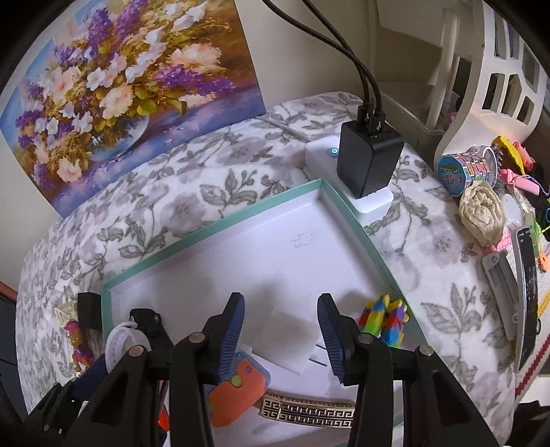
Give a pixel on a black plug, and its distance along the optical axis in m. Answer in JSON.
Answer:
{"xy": [367, 165], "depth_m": 0.145}

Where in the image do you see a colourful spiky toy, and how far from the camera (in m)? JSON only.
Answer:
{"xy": [384, 321], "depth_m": 0.133}

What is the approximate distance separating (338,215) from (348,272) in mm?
58

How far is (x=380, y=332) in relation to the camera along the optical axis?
0.430 ft

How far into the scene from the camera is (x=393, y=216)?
206mm

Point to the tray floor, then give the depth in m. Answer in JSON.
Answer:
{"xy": [275, 248], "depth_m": 0.207}

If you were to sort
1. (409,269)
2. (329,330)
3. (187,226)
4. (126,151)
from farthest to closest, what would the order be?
(126,151)
(187,226)
(409,269)
(329,330)

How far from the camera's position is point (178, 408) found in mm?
42

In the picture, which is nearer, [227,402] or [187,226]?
[227,402]

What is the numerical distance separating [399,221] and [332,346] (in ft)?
0.570

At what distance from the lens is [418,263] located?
178mm

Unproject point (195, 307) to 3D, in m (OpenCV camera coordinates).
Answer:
(-0.082, 0.064, 0.191)

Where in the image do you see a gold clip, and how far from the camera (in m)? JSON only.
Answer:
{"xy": [305, 411], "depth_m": 0.124}

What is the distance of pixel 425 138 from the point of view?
26.9cm

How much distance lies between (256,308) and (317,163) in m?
0.163

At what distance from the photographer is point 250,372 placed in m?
0.139

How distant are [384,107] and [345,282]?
386 millimetres

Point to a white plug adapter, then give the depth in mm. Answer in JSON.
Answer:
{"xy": [292, 331], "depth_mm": 145}

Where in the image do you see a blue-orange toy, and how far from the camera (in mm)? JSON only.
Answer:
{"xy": [237, 388], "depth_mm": 135}

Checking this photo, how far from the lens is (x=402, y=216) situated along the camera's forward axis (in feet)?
0.668

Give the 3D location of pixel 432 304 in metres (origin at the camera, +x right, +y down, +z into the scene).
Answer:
(0.147, 0.059, 0.157)

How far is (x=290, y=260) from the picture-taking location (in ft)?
0.654

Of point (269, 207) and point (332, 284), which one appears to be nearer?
point (332, 284)
